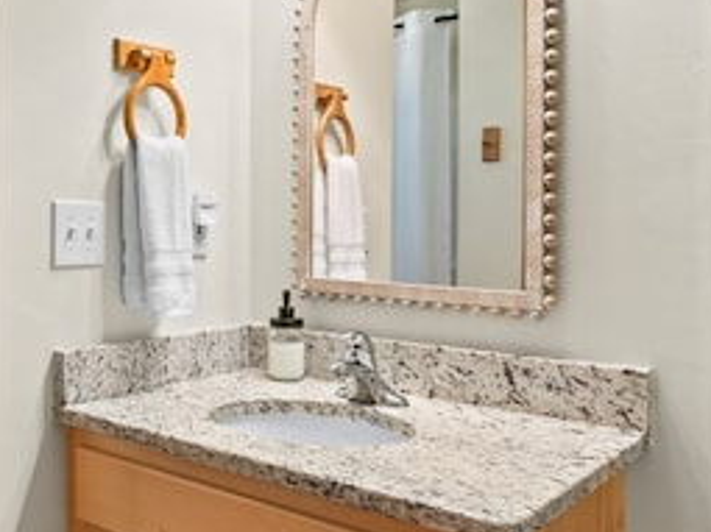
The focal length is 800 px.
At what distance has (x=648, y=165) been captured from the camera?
4.64 feet

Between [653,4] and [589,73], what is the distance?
0.46 ft

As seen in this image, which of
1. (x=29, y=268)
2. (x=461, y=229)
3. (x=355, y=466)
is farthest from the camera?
(x=461, y=229)

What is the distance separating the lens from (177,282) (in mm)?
1546

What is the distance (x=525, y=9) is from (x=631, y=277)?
50 centimetres

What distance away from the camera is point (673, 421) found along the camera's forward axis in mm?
1407

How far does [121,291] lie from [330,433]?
490 millimetres

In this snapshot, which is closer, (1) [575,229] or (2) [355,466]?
(2) [355,466]

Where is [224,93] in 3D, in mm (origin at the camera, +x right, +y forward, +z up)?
(-305, 1787, 397)

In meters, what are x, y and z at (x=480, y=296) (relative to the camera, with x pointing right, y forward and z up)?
(0.22, 1.58, -0.05)

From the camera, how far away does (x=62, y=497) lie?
4.83ft

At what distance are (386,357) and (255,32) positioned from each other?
0.81 metres

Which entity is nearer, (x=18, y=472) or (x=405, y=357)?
(x=18, y=472)

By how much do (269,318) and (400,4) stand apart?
2.45 feet

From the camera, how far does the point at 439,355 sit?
1.60 m

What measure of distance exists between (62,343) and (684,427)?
105 centimetres

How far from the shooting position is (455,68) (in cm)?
162

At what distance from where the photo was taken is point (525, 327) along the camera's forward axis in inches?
60.6

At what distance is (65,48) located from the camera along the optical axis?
4.63 ft

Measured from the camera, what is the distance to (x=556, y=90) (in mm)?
1483

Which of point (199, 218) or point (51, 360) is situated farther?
point (199, 218)

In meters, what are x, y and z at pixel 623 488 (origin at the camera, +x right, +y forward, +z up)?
(0.41, 1.42, -0.35)

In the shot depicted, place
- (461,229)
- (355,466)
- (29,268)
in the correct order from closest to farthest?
1. (355,466)
2. (29,268)
3. (461,229)
